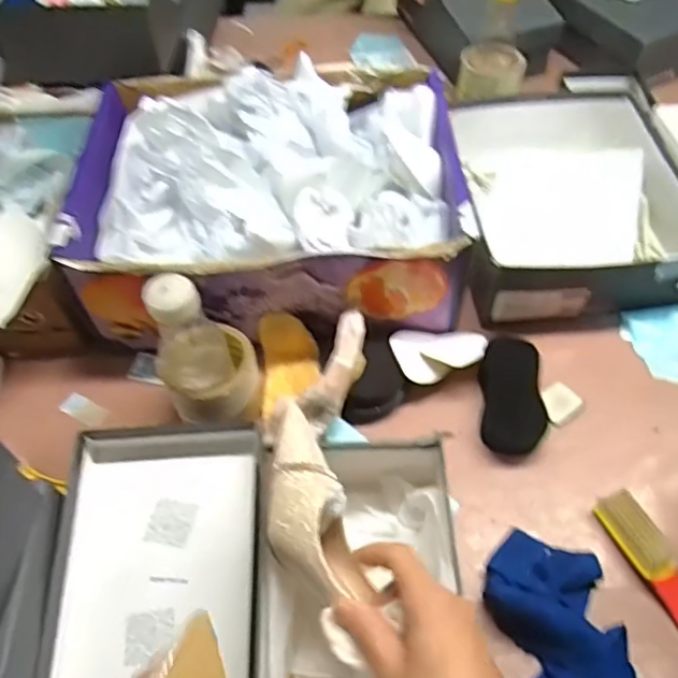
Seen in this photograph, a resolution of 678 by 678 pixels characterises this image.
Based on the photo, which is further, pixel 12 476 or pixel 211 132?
pixel 211 132

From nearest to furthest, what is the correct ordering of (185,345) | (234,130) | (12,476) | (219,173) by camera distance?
(12,476) < (185,345) < (219,173) < (234,130)

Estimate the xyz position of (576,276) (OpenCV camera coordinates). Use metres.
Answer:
(0.251, -0.066, 0.664)

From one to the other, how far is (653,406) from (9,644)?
615 millimetres

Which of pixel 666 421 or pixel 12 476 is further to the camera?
pixel 666 421

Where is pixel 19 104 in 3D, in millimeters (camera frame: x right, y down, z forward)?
(-399, -293, 829)

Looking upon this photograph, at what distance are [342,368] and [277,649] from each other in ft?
0.83

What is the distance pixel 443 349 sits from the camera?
2.170ft

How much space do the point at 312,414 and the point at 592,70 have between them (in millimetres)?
741

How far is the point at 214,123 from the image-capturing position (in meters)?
0.77

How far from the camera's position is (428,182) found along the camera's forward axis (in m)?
0.70

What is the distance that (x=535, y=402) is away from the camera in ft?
2.02

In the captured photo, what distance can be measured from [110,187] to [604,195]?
0.58 meters

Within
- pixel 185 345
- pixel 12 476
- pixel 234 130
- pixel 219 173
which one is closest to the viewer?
pixel 12 476

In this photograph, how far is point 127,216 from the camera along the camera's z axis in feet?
2.28

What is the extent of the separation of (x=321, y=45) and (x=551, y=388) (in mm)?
1255

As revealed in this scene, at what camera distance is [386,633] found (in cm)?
34.9

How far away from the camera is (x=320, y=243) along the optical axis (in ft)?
2.18

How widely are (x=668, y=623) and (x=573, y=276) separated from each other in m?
0.34

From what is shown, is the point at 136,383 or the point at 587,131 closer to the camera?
the point at 136,383

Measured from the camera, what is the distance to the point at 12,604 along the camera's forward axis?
46.6 centimetres

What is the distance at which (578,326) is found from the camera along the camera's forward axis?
71.2 cm

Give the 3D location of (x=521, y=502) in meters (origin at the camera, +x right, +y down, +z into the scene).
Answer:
(0.172, 0.154, 0.584)
